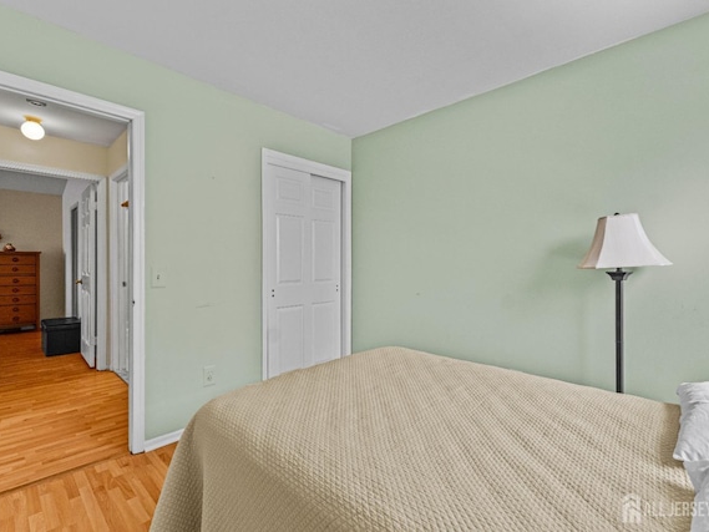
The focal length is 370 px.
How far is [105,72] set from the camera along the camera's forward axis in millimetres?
2139

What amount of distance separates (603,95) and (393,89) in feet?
4.22

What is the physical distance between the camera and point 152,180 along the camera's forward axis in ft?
7.59

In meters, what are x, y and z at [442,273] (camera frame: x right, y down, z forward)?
(0.70, 0.06, 2.93)

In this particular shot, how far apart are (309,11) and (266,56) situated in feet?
1.63

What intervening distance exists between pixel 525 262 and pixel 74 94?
9.32 feet

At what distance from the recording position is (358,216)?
3582 millimetres

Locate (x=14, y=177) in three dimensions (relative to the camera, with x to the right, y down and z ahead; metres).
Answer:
(-4.59, -1.20, 5.03)

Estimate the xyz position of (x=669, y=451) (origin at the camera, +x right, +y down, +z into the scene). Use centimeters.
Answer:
(85, 50, 100)

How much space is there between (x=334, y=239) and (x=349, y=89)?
4.56 ft

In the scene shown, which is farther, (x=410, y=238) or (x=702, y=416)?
(x=410, y=238)

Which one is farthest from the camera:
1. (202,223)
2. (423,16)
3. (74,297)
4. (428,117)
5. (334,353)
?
(74,297)

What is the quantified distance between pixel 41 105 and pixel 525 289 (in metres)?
3.76

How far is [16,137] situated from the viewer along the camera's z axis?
11.2 ft

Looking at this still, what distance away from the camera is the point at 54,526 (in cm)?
161

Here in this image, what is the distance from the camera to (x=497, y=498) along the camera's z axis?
807 millimetres

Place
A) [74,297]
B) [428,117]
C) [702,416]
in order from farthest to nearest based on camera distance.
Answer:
[74,297] > [428,117] > [702,416]

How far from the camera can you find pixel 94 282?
13.0 ft

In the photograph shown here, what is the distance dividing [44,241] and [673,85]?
26.0 feet

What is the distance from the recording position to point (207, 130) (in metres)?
2.59

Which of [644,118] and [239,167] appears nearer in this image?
[644,118]

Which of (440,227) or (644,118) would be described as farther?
(440,227)

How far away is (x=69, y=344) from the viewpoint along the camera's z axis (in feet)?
14.7
